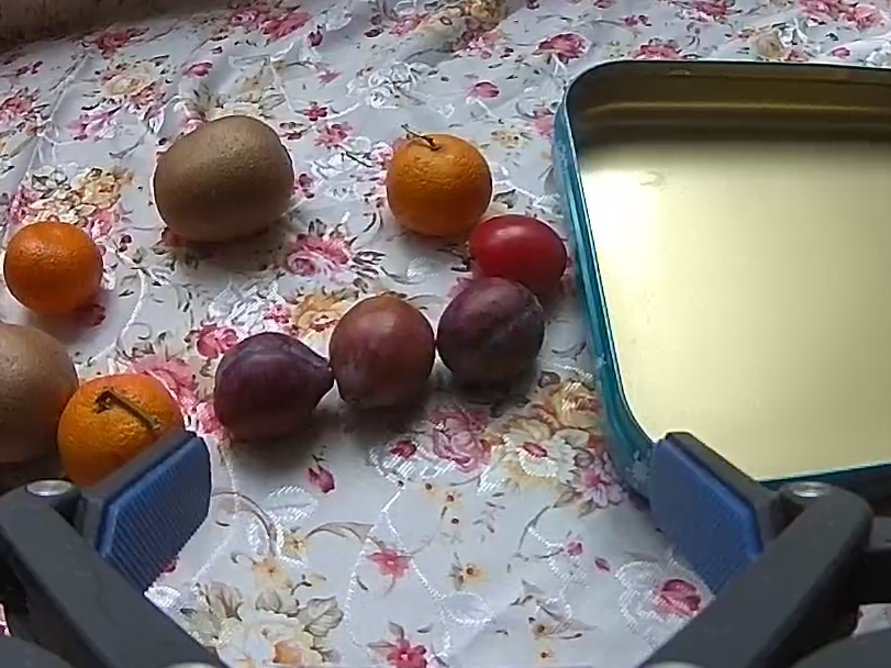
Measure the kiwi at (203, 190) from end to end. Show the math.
Physical span: about 5.7 cm
Edge pixels: (159, 213), (286, 150)
Span in the image = sqrt((286 - 159)^2 + (213 - 150)^2) = 142 px
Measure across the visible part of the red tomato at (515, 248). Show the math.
Physical span: about 3.7 cm
Edge pixels: (473, 232), (566, 269)
Span in the image = sqrt((566 - 473)^2 + (269 - 232)^2) = 100 px
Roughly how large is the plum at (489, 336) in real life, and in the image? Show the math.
Physical span: about 3.8 cm
Edge pixels: (477, 388), (503, 279)
Span in the image = sqrt((503 - 477)^2 + (388 - 279)^2) = 112 px
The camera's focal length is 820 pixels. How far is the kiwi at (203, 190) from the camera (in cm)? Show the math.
Depth = focal length * physical span / span in the image = 820 * 5.7 / 142 = 32.9 cm
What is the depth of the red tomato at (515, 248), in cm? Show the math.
Depth = focal length * physical span / span in the image = 820 * 3.7 / 100 = 30.3 cm
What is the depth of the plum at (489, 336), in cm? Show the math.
Depth = focal length * physical span / span in the image = 820 * 3.8 / 112 = 27.8 cm
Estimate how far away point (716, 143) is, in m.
0.374
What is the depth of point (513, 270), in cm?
30.0
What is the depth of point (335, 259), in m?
0.328
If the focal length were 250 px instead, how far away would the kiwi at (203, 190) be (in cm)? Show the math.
Depth = focal length * physical span / span in the image = 250 * 5.7 / 142 = 10.0 cm
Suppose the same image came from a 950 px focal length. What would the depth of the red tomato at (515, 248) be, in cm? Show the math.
Depth = focal length * physical span / span in the image = 950 * 3.7 / 100 = 35.1 cm
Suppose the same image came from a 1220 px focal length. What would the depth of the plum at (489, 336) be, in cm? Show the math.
Depth = focal length * physical span / span in the image = 1220 * 3.8 / 112 = 41.4 cm
